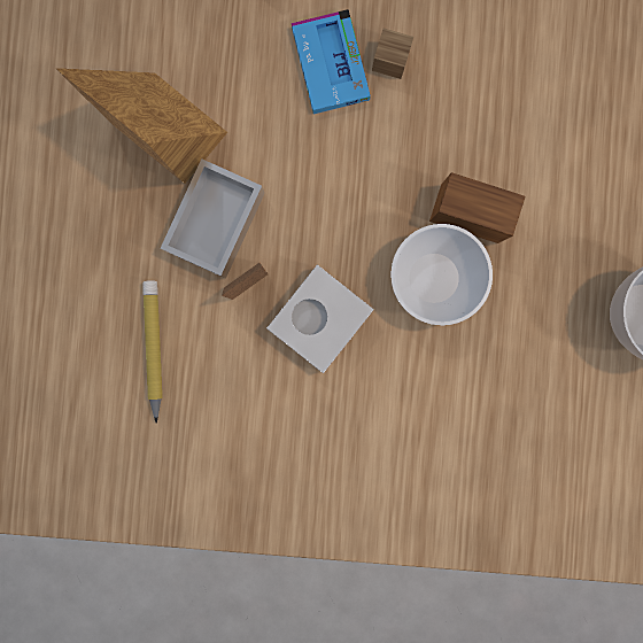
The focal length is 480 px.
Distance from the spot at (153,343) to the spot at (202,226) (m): 0.128
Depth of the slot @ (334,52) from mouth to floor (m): 0.006
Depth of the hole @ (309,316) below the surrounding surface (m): 0.010
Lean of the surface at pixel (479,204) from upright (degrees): 90
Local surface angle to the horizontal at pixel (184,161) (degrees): 90
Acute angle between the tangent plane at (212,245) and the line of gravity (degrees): 90
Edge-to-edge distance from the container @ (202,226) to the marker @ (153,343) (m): 0.032
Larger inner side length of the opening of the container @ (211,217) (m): 0.086
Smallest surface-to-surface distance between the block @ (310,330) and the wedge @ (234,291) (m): 0.035
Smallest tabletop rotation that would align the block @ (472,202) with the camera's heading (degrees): 72
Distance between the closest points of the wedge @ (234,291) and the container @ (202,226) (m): 0.006
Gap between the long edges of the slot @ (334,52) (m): 0.022
